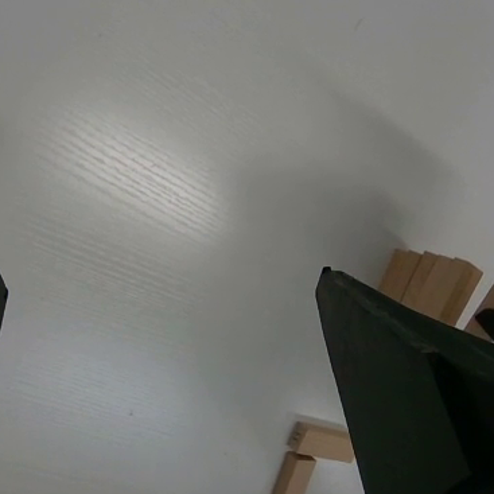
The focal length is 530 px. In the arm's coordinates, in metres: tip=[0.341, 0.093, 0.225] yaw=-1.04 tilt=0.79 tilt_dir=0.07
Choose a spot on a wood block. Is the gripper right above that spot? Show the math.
Wood block: at (294, 475)
Spot straight below the gripper: (33, 188)
Error right in the picture ≈ 0.219 m
Error up in the picture ≈ -0.283 m
Picture right, in the arm's axes = (cos(yaw), sin(yaw)) = (cos(-1.04), sin(-1.04)) = (0.506, -0.862)
Picture up, in the arm's axes = (-sin(yaw), cos(yaw)) = (0.862, 0.506)
Move = error right × picture right + error up × picture up = 0.219 × (0.506, -0.862) + (-0.283) × (0.862, 0.506) = (-0.133, -0.332) m
Target = tip + move = (0.341, 0.093) + (-0.133, -0.332) = (0.208, -0.239) m
Distance to move = √((-0.133)² + (-0.332)²) = 0.358 m
Lined up (within 0.02 m)? 0.358 ≥ 0.02, so no
